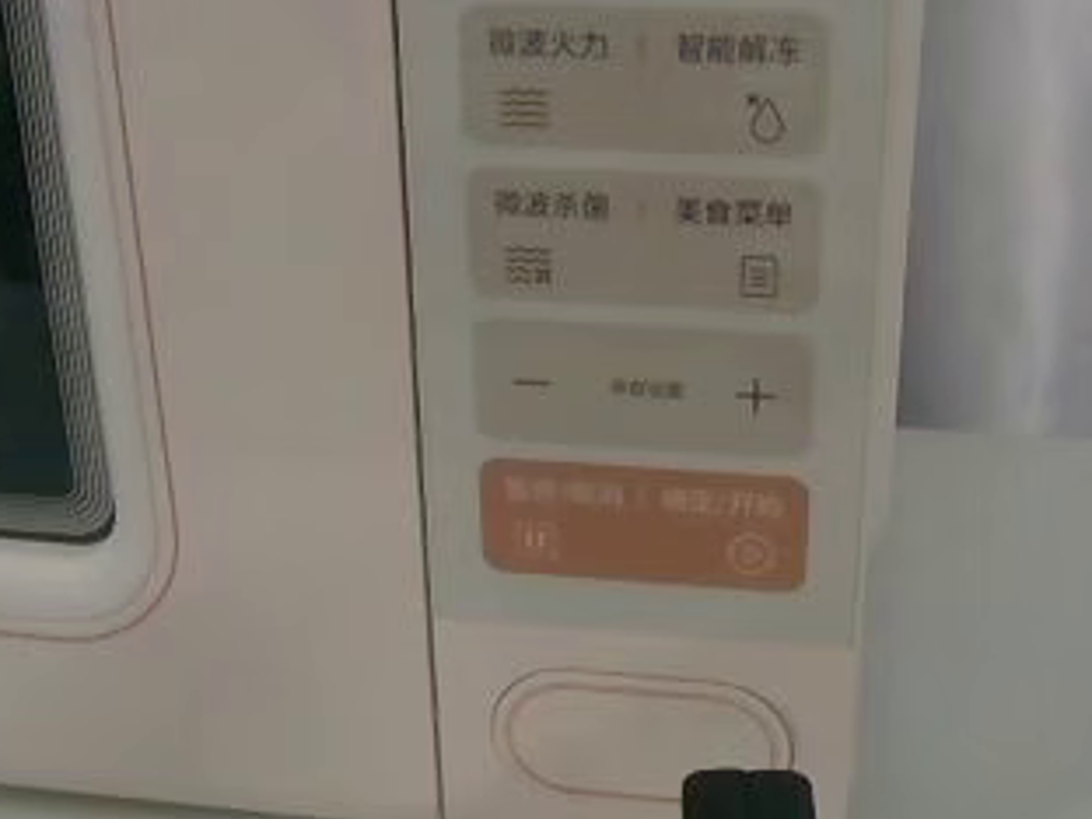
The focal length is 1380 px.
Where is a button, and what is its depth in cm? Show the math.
Location: (582, 733)
Edges: (495, 736), (789, 736)
Apparent size = 789 - 495 = 294 px
Actual size ≈ 5.8 cm
Distance from the camera = focal length · actual size / apparent size = 1380 · 5.8 / 294 = 27.2 cm
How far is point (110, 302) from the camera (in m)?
0.25
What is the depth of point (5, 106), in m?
0.24
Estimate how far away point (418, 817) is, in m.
0.28
